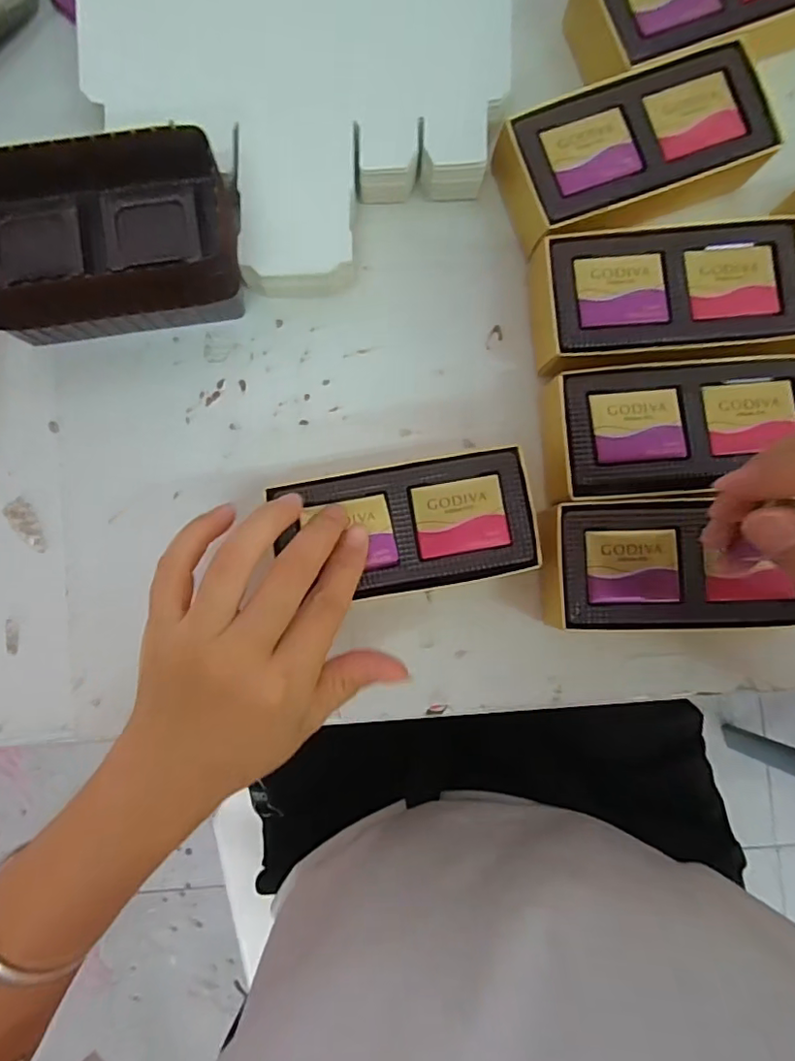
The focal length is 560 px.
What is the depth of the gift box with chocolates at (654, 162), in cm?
26.6
